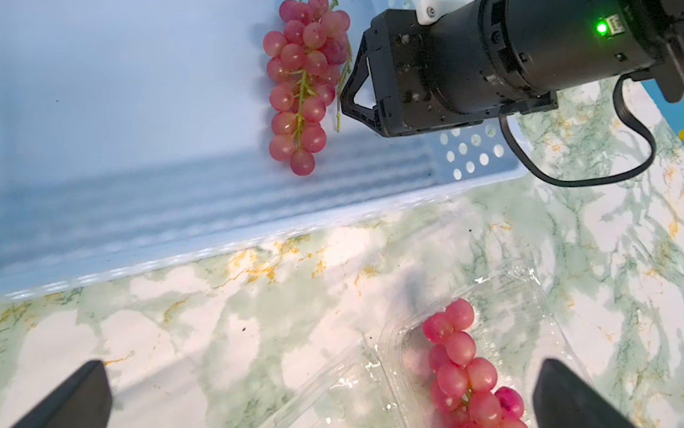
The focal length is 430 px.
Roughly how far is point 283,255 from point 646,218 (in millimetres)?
405

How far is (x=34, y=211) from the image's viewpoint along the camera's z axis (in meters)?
0.244

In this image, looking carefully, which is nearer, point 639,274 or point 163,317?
point 163,317

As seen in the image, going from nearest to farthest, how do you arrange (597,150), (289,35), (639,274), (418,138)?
(289,35) → (418,138) → (639,274) → (597,150)

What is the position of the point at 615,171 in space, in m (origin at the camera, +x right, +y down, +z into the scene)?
(0.294, -0.047, 0.491)

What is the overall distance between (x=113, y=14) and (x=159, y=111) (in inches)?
3.17

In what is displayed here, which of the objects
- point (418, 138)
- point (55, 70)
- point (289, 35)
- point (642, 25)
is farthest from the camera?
point (418, 138)

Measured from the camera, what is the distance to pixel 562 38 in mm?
173

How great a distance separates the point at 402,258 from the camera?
1.131ft

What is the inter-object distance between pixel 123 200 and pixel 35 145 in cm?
6.1

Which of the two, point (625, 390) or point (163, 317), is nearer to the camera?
point (163, 317)

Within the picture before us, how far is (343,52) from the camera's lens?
1.085ft

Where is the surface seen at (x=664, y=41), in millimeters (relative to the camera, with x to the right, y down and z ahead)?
(115, -59, 156)

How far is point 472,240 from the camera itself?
379mm

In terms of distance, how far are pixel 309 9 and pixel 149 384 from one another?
268 millimetres

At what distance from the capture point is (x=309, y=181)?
1.068 feet

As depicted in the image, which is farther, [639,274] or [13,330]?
[639,274]

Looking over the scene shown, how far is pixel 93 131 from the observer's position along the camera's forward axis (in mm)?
267

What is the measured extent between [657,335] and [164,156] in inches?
17.95

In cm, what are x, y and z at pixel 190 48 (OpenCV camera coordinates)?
(-11.6, -11.9, 31.1)

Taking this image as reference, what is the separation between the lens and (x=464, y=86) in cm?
22.1

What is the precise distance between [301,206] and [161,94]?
12.5 centimetres

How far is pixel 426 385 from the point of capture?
0.326 m
